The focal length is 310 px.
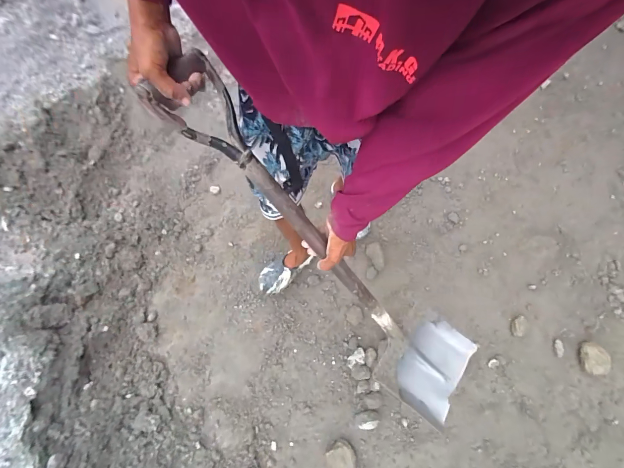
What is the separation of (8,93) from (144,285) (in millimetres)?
1197

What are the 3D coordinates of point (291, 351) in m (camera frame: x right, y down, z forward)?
(-0.080, 0.459, 1.197)

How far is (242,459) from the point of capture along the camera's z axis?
1.102 m

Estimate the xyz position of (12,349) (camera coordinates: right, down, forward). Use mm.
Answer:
(-966, 374, 990)

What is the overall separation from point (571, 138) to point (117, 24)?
241.0 cm

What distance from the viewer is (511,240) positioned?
4.091ft

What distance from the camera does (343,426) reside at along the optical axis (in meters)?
1.124

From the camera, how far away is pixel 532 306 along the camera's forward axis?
1.200 meters

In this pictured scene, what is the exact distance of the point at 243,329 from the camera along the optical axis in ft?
4.021

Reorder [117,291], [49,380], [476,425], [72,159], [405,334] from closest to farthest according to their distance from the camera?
[405,334] → [49,380] → [476,425] → [117,291] → [72,159]

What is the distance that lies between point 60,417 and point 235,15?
1.346 m

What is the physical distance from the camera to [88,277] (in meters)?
1.244

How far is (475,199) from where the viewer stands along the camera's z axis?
1.293 m

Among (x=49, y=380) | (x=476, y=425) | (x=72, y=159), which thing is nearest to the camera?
(x=49, y=380)

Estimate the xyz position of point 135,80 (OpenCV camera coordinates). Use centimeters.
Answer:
(-24.7, -21.5, 43.0)

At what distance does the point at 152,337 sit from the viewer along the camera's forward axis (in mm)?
1236

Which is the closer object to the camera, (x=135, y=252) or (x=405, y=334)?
(x=405, y=334)

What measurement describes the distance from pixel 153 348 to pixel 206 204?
2.081 feet

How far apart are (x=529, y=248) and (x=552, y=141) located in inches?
20.08

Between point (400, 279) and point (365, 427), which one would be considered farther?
point (400, 279)

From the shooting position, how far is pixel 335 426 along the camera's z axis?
1.130 m

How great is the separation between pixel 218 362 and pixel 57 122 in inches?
53.08

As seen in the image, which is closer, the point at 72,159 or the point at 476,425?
the point at 476,425
